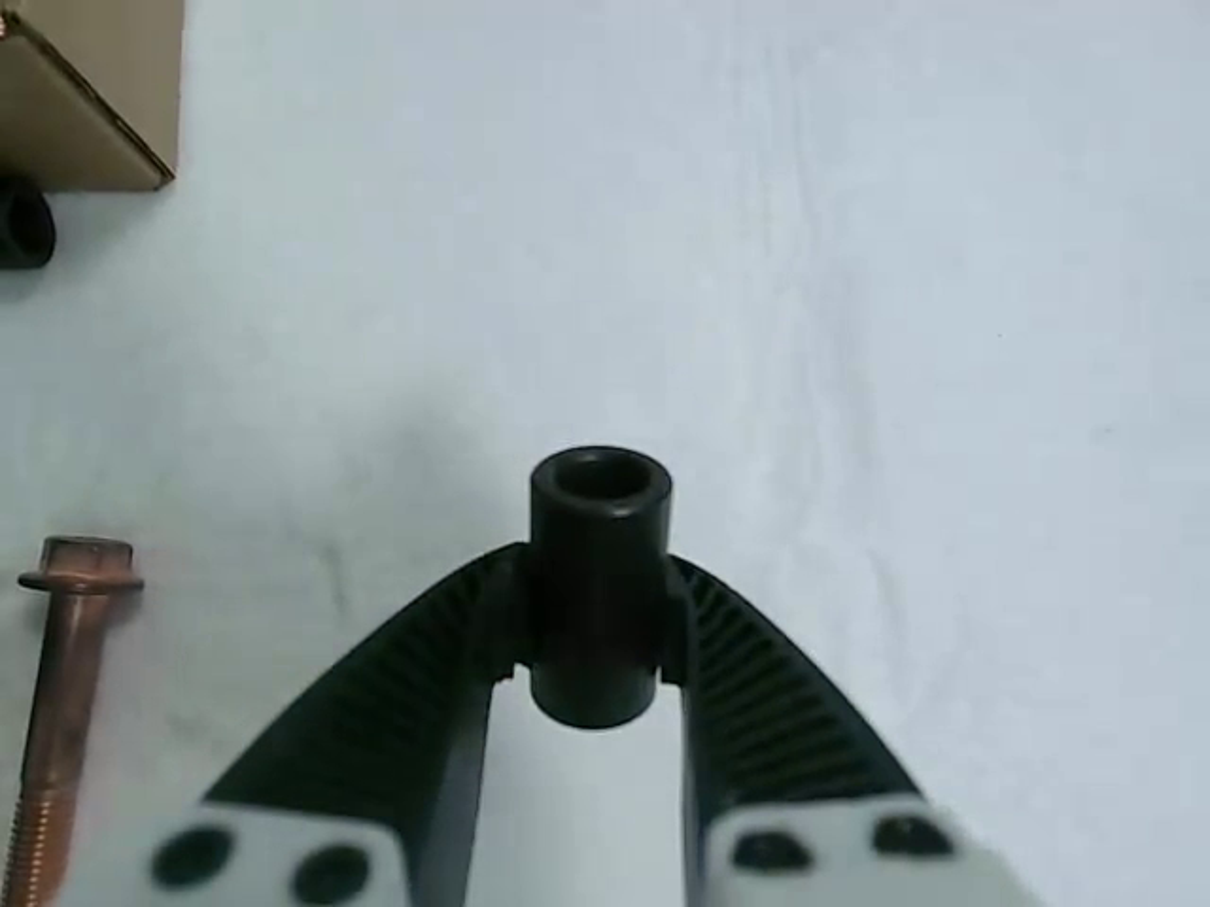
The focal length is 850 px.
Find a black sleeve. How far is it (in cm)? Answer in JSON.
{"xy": [598, 567], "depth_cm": 11.8}
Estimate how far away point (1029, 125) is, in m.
0.189
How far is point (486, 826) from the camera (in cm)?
16.4
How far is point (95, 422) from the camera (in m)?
0.173
